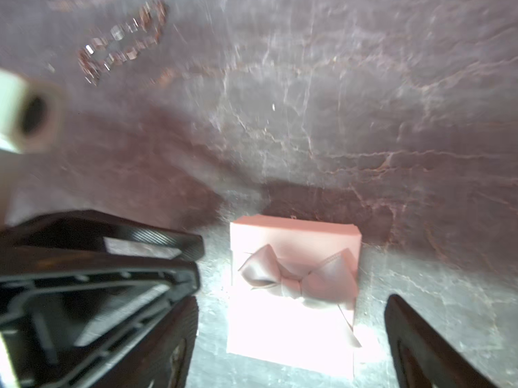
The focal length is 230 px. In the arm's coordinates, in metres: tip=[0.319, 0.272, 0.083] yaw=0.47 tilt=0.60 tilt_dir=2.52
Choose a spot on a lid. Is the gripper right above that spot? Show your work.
Lid: at (294, 327)
Going straight down, the gripper lands at: (305, 286)
Error right in the picture ≈ -0.007 m
Error up in the picture ≈ -0.022 m
Picture right, in the arm's axes = (cos(yaw), sin(yaw)) = (cos(0.47), sin(0.47)) = (0.892, 0.453)
Picture up, in the arm's axes = (-sin(yaw), cos(yaw)) = (-0.453, 0.892)
Move = error right * picture right + error up * picture up = -0.007 * (0.892, 0.453) + (-0.022) * (-0.453, 0.892) = (0.004, -0.023) m
Target = tip + move = (0.319, 0.272) + (0.004, -0.023) = (0.323, 0.249) m
Length of the move = sqrt(0.004^2 + (-0.023)^2) = 0.023 m
Lined up (within 0.02 m)? 0.023 >= 0.02, so no
